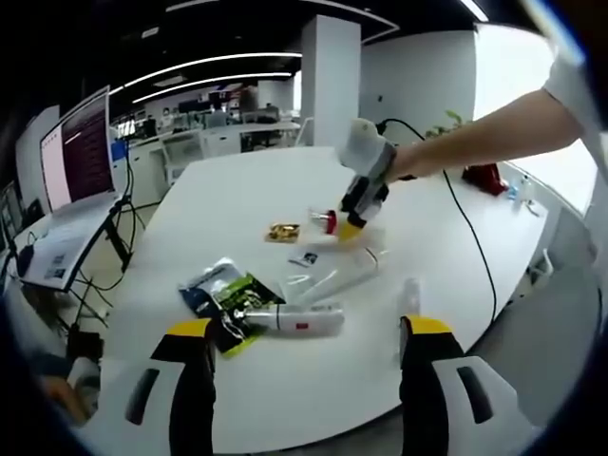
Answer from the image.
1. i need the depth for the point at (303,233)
about 16.7 in
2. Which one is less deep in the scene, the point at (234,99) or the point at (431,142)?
the point at (431,142)
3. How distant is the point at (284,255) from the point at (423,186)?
about 24.8 in
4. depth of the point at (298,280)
about 12.4 in
